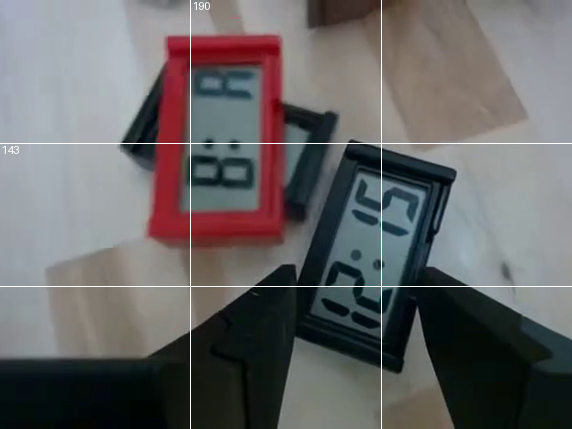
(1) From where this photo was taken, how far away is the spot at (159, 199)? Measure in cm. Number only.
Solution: 10.6
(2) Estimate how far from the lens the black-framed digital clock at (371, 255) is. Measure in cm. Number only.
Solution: 11.4
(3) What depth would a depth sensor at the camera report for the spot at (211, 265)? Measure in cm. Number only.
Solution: 12.8
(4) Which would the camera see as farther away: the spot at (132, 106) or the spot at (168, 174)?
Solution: spot at (132, 106)
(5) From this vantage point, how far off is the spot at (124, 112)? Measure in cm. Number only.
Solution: 14.6
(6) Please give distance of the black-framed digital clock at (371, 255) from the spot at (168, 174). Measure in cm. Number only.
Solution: 6.2
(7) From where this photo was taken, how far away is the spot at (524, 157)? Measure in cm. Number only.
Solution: 12.9
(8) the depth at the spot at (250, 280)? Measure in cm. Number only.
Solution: 12.6
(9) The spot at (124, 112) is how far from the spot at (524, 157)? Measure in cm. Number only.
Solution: 14.5
